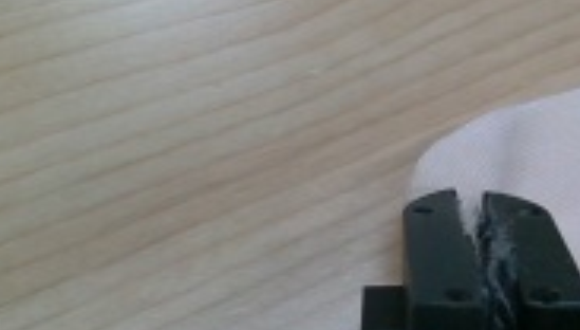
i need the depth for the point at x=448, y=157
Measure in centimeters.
The camera is separated from the point at x=448, y=157 by 12.3cm.
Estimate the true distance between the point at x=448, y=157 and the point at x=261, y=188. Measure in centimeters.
The estimated distance from the point at x=261, y=188 to the point at x=448, y=157 is 3.4cm.
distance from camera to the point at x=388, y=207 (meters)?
Measured from the camera, the point at x=388, y=207 is 0.123m away.
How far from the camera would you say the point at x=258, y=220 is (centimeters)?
In camera coordinates, the point at x=258, y=220 has a depth of 12.1cm.
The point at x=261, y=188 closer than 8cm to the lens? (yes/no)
no
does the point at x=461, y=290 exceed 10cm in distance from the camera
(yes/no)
no
